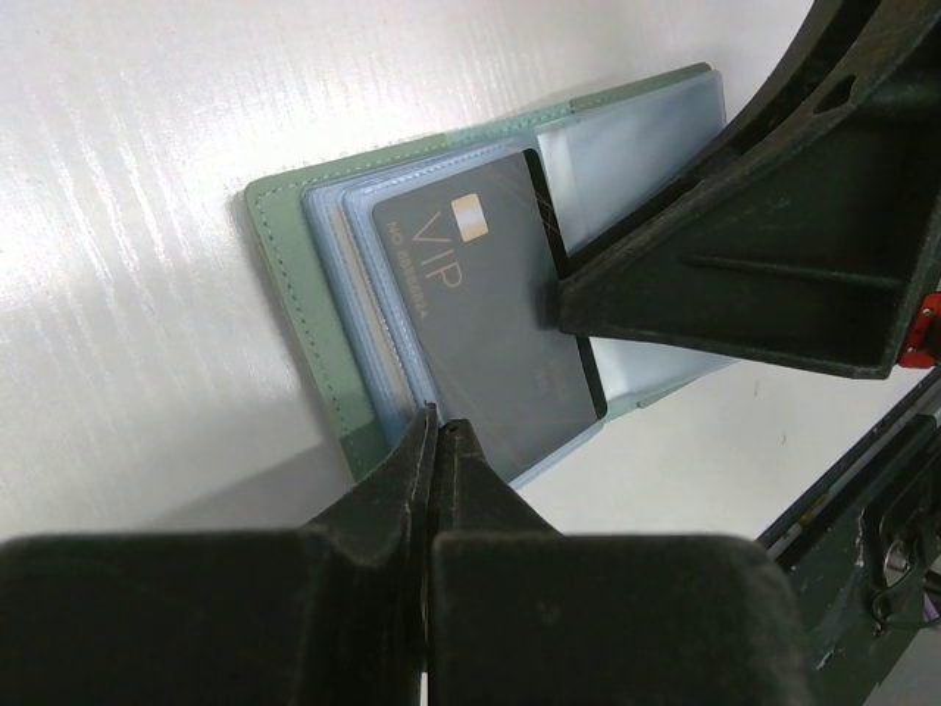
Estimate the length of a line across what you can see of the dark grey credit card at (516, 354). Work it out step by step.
Actual size ~ 8.3 cm
Opposite edges: (451, 177), (552, 451)
Size in pixels = sqrt((552 - 451)**2 + (451 - 177)**2) = 292 px
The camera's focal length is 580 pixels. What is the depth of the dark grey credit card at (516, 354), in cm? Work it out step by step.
Depth = focal length * actual size / size in pixels = 580 * 8.3 / 292 = 16.5 cm
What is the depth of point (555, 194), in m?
0.169
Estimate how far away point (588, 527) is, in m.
0.204
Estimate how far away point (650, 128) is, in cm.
18.0
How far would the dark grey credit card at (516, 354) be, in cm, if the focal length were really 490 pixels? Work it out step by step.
Depth = focal length * actual size / size in pixels = 490 * 8.3 / 292 = 13.9 cm
